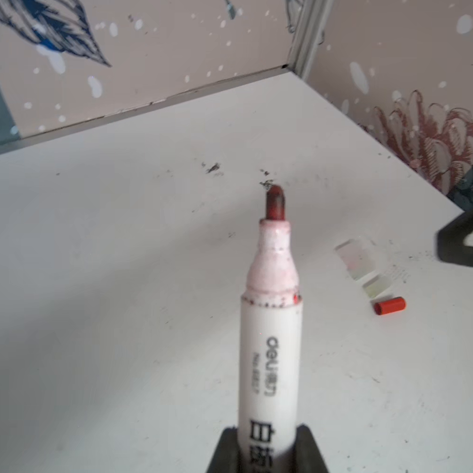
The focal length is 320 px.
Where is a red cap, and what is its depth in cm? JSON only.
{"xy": [393, 305], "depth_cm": 39.7}
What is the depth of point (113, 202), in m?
0.39
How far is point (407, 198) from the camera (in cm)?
54.6
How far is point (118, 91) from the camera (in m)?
0.49
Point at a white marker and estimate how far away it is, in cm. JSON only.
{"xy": [270, 301], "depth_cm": 7.3}
